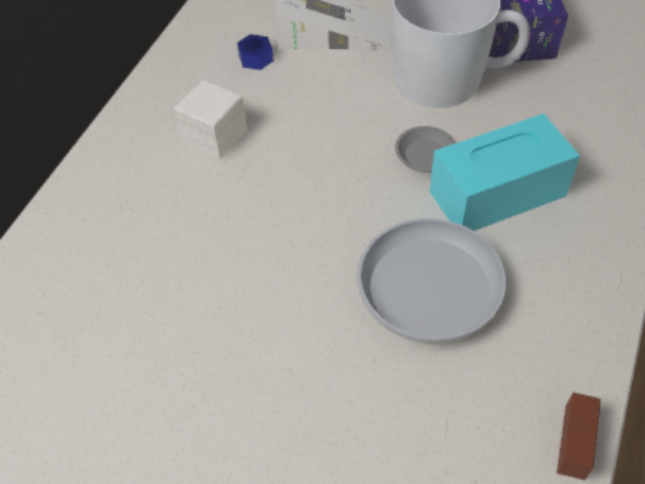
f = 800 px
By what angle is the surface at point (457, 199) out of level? about 90 degrees
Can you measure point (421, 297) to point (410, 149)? about 166 millimetres
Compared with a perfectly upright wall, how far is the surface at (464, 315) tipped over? about 90 degrees
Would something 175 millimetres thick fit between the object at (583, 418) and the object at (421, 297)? no
